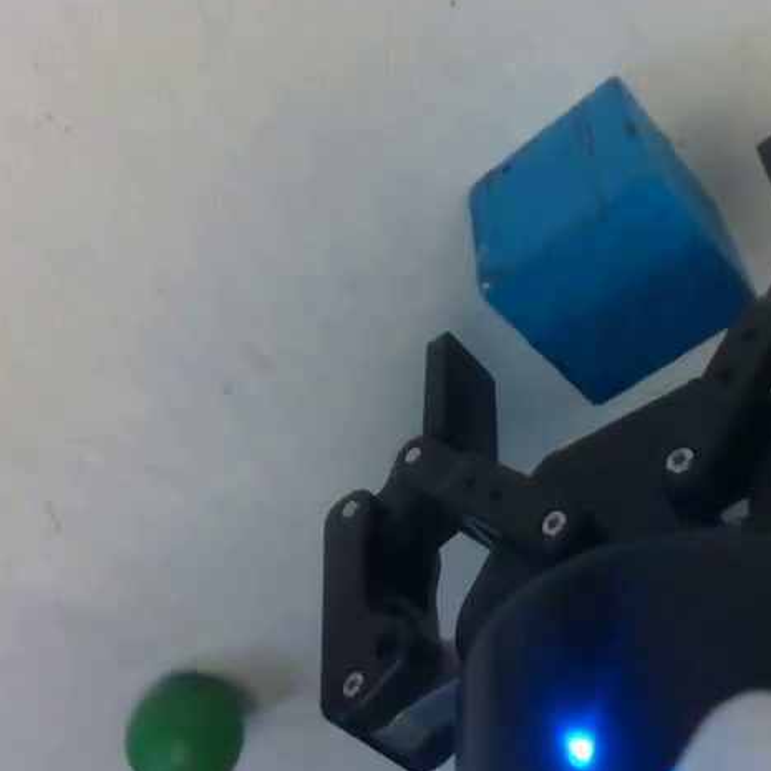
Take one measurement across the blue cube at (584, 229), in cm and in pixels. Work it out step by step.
Actual size ~ 6.7 cm
Edges: (521, 148), (680, 354)
Size in pixels = sqrt((680 - 521)**2 + (354 - 148)**2) = 260 px
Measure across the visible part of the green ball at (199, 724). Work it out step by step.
Actual size ~ 4.2 cm
Edges: (128, 724), (244, 724)
Size in pixels = 244 - 128 = 116 px
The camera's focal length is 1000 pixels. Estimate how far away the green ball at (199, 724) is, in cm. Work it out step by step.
Distance from the camera = focal length * actual size / size in pixels = 1000 * 4.2 / 116 = 36.2 cm
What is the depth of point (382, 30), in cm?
24.2
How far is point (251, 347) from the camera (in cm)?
30.0
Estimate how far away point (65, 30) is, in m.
0.237
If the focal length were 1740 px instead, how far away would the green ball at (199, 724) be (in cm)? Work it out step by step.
Distance from the camera = focal length * actual size / size in pixels = 1740 * 4.2 / 116 = 63.0 cm
